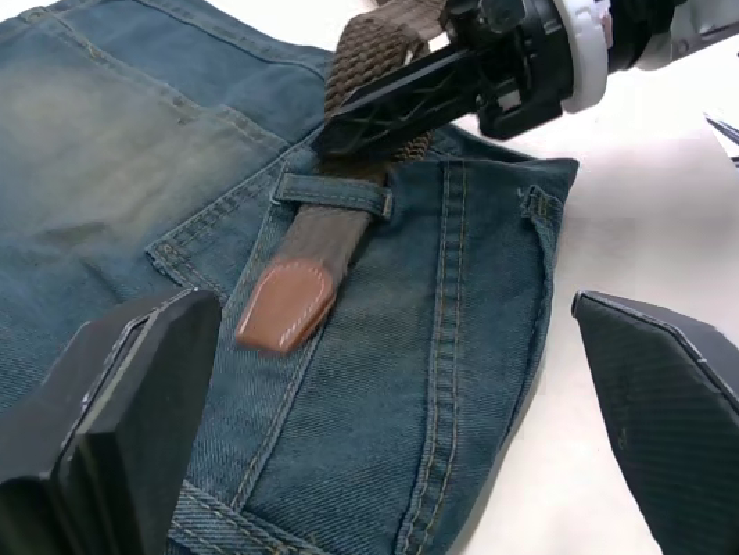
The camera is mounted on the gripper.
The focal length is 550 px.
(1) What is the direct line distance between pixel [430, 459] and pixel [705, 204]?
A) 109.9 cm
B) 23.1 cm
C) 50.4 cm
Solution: B
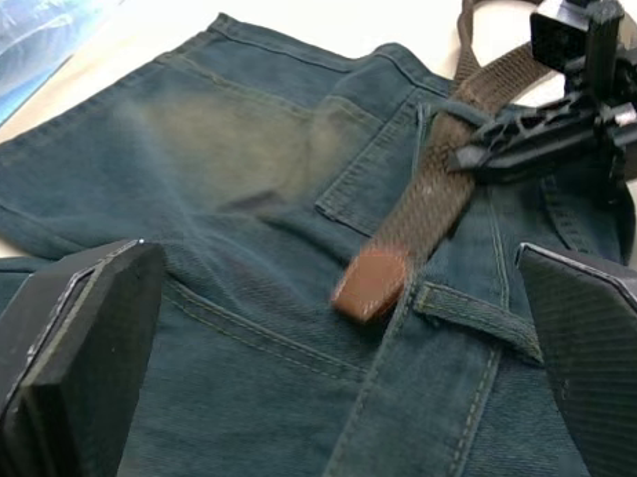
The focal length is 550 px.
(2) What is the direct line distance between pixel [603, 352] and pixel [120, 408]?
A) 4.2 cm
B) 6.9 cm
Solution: B
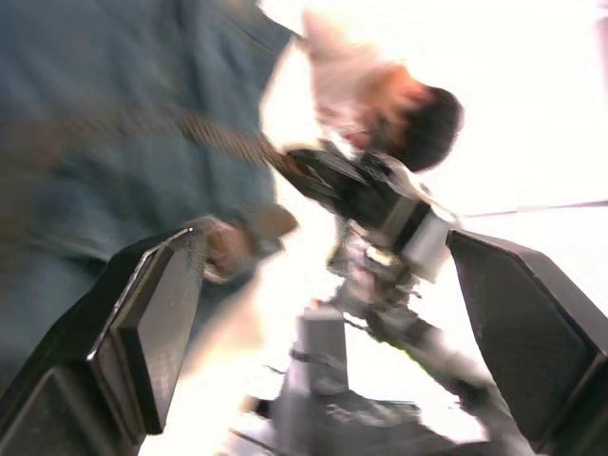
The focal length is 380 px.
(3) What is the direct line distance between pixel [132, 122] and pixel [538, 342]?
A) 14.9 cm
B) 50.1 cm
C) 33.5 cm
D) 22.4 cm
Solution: D
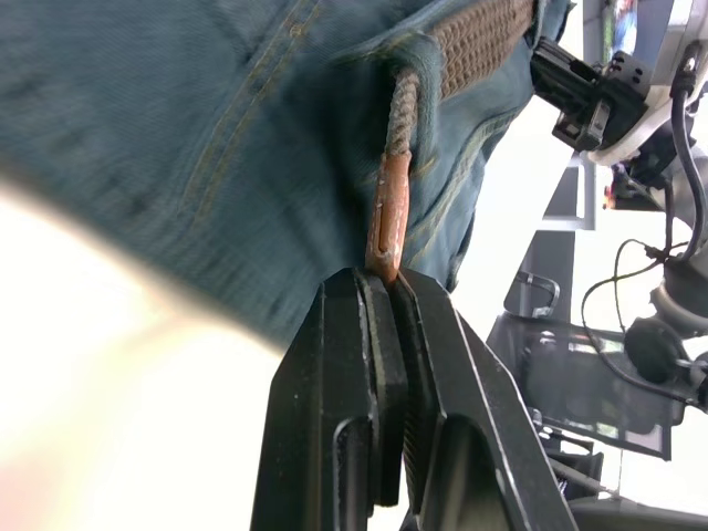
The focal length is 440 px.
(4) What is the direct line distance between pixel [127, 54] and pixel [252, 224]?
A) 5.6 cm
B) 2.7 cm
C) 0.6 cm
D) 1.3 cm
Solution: A
